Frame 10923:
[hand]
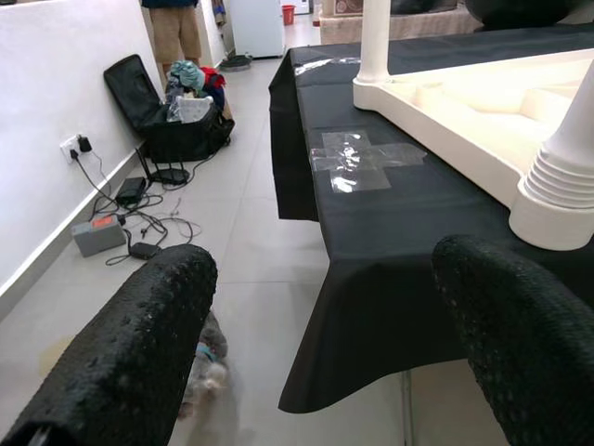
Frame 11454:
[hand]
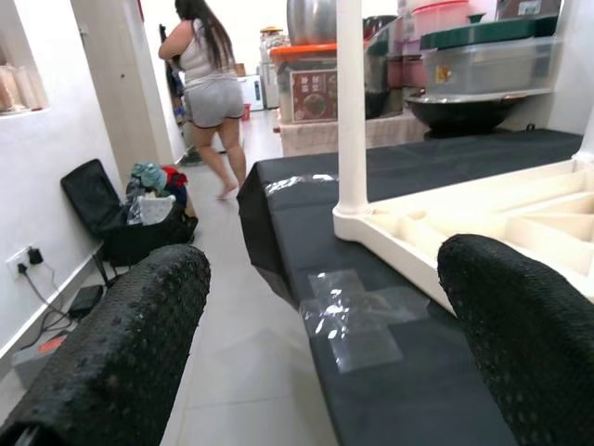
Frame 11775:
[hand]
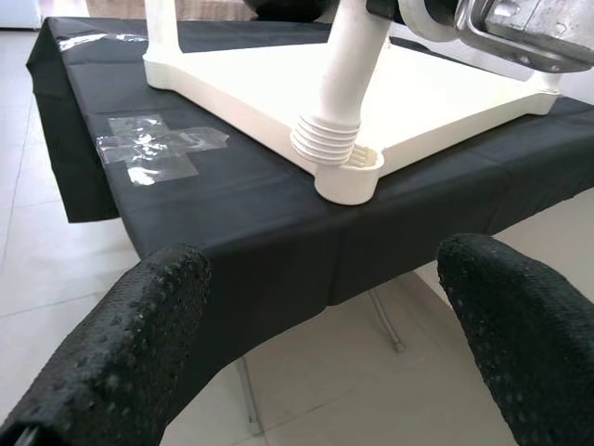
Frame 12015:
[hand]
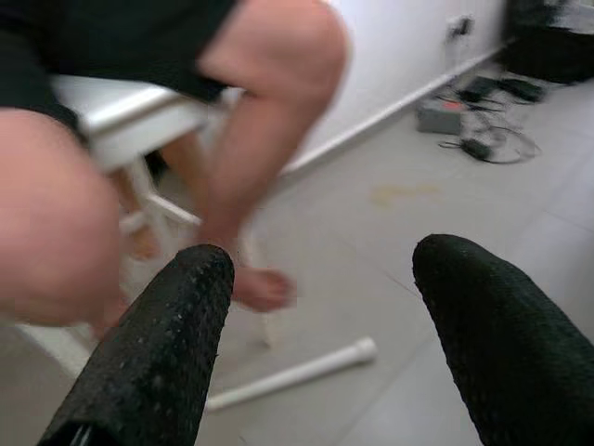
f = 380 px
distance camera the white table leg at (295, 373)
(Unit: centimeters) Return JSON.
{"answer_cm": 83.0}

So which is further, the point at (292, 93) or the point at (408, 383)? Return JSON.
{"answer": "point at (408, 383)"}

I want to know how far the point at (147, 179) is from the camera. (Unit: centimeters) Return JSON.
{"answer_cm": 84.0}

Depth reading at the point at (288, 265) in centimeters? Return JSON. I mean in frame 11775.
{"answer_cm": 29.0}

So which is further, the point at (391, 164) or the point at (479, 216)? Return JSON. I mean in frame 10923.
{"answer": "point at (391, 164)"}

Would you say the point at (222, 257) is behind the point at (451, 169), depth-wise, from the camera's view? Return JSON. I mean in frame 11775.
{"answer": false}

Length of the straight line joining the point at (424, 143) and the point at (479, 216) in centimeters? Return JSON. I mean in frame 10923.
{"answer_cm": 14.1}

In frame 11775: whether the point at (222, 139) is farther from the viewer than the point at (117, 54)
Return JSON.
{"answer": false}

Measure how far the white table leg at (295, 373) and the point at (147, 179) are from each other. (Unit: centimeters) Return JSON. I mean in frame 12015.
{"answer_cm": 53.8}

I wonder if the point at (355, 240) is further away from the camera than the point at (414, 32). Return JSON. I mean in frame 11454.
{"answer": false}

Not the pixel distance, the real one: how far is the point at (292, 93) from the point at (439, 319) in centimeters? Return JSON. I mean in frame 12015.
{"answer_cm": 35.8}

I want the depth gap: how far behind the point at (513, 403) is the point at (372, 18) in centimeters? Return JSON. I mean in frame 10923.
{"answer_cm": 40.5}

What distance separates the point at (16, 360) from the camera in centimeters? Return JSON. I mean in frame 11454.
{"answer_cm": 122.0}

